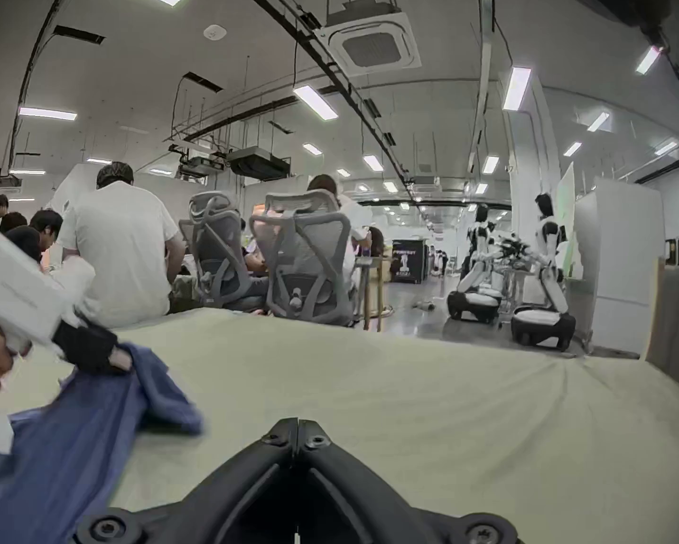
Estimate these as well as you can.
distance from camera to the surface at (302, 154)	763cm
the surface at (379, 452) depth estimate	31cm
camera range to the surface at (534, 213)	459cm
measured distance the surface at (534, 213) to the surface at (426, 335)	404cm
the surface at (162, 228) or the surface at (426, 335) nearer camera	the surface at (162, 228)
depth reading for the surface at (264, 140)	704cm
